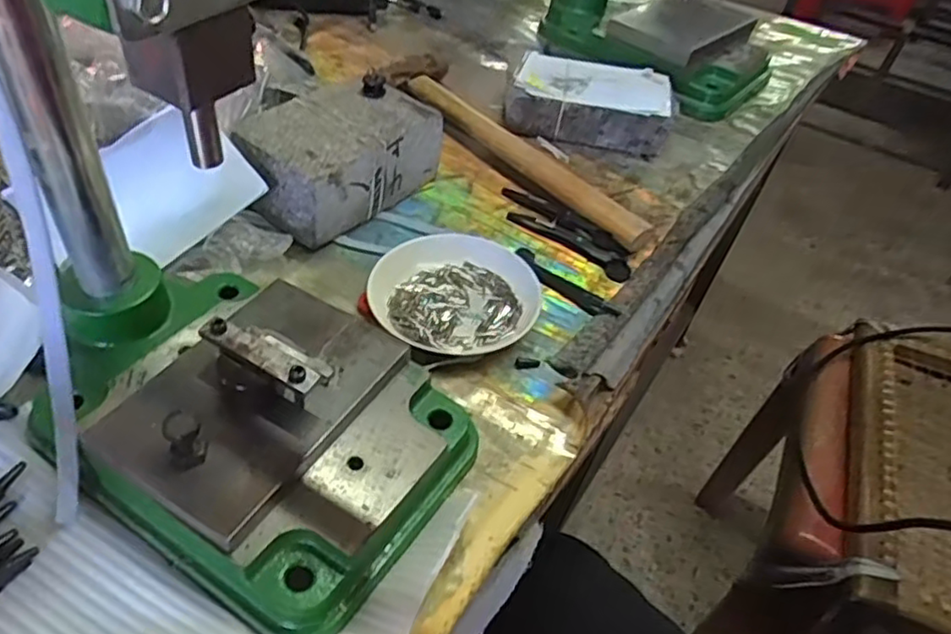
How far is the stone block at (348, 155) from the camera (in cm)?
54.8
